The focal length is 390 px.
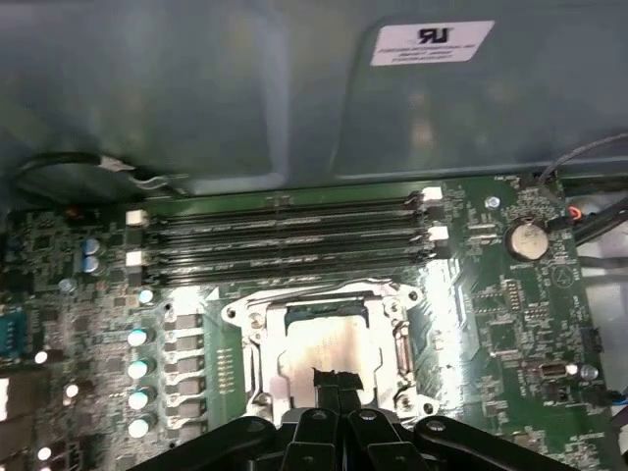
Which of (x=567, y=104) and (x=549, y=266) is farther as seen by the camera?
(x=549, y=266)

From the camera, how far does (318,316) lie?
196mm

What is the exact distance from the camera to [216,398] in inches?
7.54

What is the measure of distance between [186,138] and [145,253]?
0.067 metres

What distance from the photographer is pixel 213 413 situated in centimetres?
19.0

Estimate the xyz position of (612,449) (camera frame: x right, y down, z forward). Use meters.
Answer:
(0.152, 0.106, 0.195)

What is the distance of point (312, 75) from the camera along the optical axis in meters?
0.117

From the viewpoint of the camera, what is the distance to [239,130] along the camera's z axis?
15.1 centimetres

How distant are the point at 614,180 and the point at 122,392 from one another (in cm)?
30.8

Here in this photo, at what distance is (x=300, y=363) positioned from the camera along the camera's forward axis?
0.189m

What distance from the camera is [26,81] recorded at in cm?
11.0

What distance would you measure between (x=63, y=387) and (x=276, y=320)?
11.0cm

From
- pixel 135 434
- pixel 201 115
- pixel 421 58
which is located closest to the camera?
pixel 421 58

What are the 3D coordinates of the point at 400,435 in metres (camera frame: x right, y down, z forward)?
(0.025, 0.055, 0.109)

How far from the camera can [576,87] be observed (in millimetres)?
137

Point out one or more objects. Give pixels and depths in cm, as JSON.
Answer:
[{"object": "cpu", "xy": [324, 348], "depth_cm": 19.1}]

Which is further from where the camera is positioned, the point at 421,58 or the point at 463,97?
the point at 463,97

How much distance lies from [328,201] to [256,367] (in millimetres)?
93
